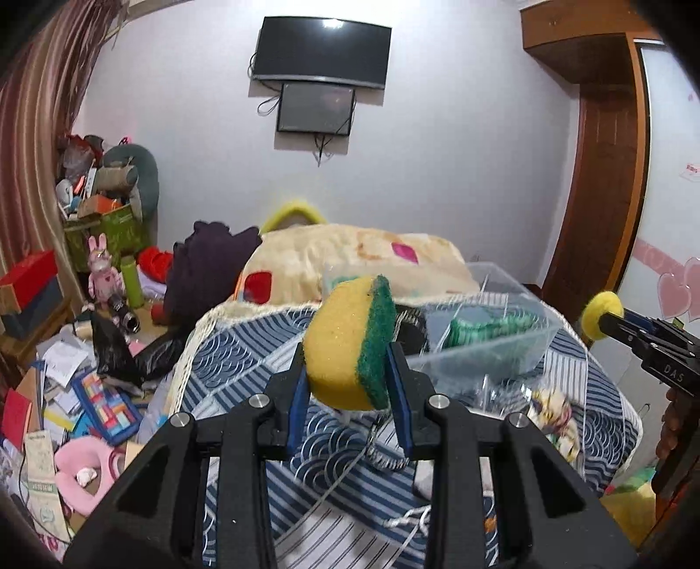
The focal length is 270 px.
Can you see the blue patterned bedspread?
yes
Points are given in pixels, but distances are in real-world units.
Distance between the spot at column 395, row 227 and the spot at column 483, row 235 please
Reply in plain English.
As the crow flies, the spot at column 395, row 227 to the spot at column 483, row 235 is 0.701 metres.
At which pixel can you see a dark purple cloth, and how far away, in m?
column 206, row 267, 0.634 metres
Less than 0.2 metres from the camera: is that where the spot at column 411, row 412 is?
yes
